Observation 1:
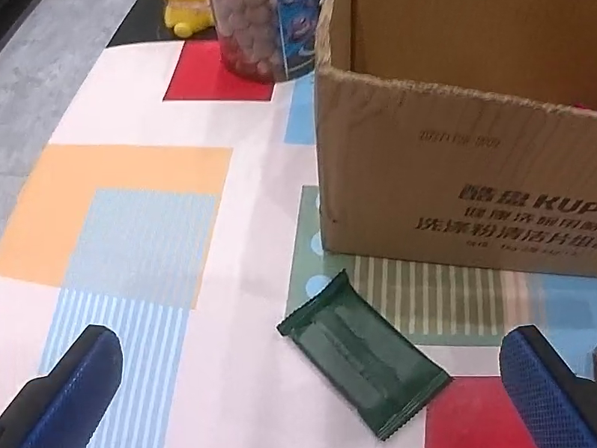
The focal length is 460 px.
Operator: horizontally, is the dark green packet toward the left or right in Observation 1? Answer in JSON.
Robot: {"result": "right"}
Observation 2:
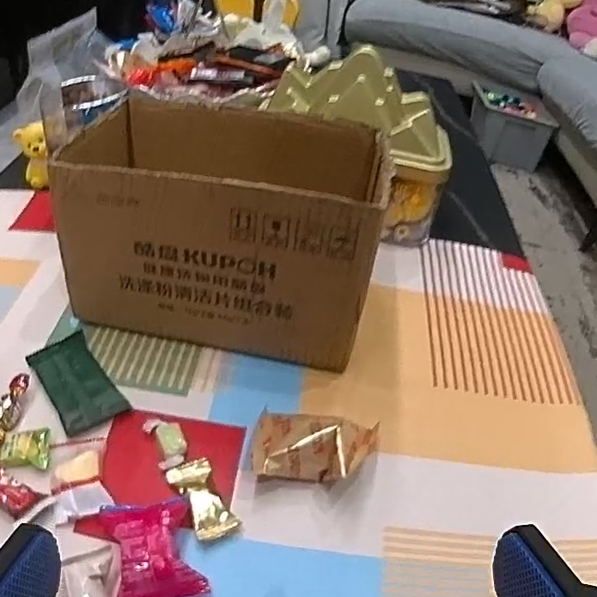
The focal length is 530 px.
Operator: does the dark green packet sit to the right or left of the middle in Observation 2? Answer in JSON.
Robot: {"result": "left"}
